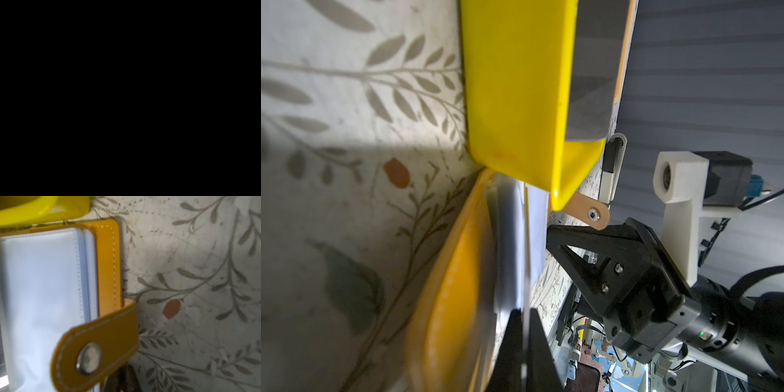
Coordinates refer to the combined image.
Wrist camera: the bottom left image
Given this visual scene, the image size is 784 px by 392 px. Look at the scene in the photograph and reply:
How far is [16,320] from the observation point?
0.104 metres

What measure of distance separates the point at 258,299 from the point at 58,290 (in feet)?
0.333

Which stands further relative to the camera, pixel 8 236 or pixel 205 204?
pixel 8 236

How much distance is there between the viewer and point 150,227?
0.084 metres

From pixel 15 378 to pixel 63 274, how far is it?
0.075 m

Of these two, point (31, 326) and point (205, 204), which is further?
point (31, 326)

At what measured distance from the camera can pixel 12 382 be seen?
11.0 cm

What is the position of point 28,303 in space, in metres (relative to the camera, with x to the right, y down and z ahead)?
(-0.064, 0.005, 0.100)

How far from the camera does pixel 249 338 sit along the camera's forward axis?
82mm

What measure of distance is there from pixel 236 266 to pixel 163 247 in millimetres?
35

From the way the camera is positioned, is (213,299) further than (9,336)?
No

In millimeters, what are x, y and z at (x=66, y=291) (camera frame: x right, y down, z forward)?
(-37, -2, 93)

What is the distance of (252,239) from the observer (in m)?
0.074

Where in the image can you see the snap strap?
(97, 358)

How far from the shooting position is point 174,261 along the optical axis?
84mm

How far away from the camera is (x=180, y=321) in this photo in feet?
0.290

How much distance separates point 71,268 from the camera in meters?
0.090

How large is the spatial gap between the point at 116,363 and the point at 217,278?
59 millimetres
